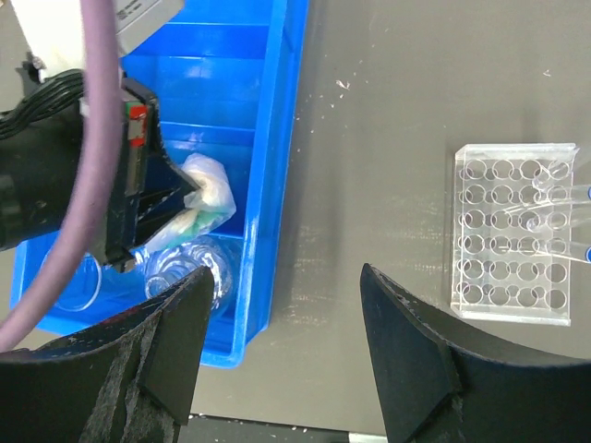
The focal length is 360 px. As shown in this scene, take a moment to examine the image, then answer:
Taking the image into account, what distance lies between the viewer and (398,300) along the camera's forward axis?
104 mm

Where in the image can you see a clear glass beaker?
(189, 268)

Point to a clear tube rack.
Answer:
(512,231)

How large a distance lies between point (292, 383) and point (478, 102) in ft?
0.97

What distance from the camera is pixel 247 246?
249mm

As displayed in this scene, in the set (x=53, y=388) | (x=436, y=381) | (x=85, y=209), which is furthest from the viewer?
(x=85, y=209)

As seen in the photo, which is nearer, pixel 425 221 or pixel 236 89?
pixel 425 221

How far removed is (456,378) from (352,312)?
261 mm

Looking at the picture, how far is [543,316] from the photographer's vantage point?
0.953 ft

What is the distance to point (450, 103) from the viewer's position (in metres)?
0.31

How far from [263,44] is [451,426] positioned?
1.041 feet

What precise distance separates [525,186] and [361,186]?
0.437ft

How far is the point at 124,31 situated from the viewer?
0.470ft

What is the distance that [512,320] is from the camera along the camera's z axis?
288mm

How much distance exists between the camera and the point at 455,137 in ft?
1.00

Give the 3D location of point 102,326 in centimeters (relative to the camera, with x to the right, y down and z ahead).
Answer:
(-4.6, 2.4, 8.5)

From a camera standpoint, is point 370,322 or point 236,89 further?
point 236,89

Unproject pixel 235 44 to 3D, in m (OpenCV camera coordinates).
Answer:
(-0.054, -0.159, 0.318)

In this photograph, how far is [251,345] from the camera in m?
0.34
